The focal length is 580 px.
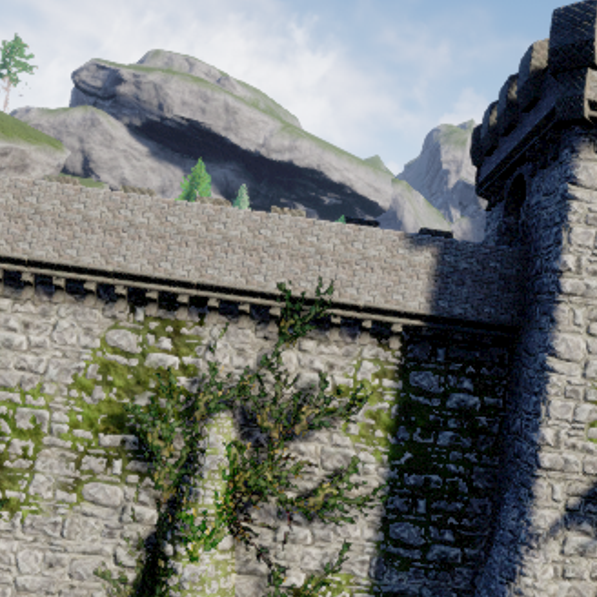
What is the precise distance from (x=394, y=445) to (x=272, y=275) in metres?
6.84

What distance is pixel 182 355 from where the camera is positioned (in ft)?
64.3

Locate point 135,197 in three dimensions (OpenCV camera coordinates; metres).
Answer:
(-5.13, -3.22, 19.43)

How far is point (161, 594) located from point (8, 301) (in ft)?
34.5

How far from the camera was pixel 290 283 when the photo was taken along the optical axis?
18.8 meters

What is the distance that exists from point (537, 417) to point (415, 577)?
23.1 feet

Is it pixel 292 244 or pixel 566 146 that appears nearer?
pixel 566 146

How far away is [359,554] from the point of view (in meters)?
18.8

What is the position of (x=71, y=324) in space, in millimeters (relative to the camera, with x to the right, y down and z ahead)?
(-7276, 885, 19926)

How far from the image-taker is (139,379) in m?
19.7

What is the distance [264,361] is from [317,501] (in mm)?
4798

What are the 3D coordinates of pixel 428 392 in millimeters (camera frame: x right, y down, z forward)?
(4367, 3125, 18916)

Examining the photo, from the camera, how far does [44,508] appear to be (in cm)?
1972

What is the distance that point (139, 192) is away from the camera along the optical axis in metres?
23.8

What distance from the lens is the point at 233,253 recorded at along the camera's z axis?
1912 cm

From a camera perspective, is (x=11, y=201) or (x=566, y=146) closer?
(x=566, y=146)

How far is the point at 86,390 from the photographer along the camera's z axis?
19.8m

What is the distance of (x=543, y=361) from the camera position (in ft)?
52.5

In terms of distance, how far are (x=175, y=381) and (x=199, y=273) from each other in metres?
3.57

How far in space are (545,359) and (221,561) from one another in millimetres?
11775

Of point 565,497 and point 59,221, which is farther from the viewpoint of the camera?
point 59,221
